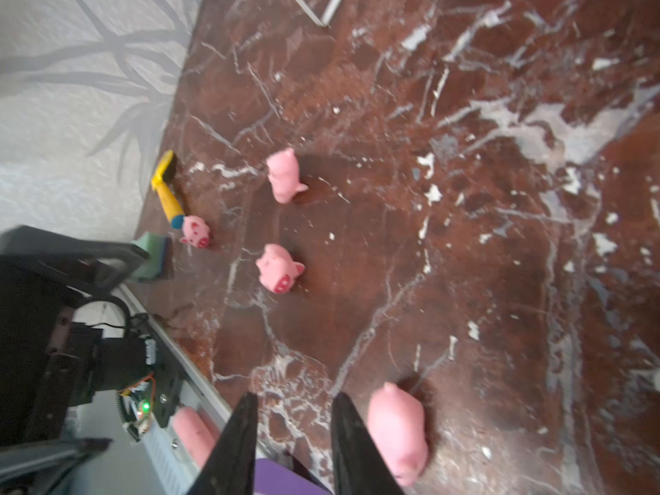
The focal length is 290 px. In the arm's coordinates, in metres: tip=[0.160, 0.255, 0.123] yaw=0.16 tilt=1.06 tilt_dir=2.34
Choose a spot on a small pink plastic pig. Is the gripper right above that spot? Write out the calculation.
Small pink plastic pig: at (396, 410)
Where the gripper would land: (427, 377)
Error right in the picture: about -0.009 m
Error up in the picture: about -0.015 m
Picture right, in the arm's axes = (cos(yaw), sin(yaw)) = (cos(0.16), sin(0.16)) = (0.987, 0.159)
Picture up, in the arm's axes = (-sin(yaw), cos(yaw)) = (-0.159, 0.987)
Move = error right * picture right + error up * picture up = -0.009 * (0.987, 0.159) + (-0.015) * (-0.159, 0.987) = (-0.006, -0.016) m
Target = tip + move = (0.160, 0.255) + (-0.006, -0.016) = (0.154, 0.239) m
Distance to move = sqrt((-0.006)^2 + (-0.016)^2) = 0.017 m
Lined up (within 0.02 m)? 0.017 < 0.02, so yes
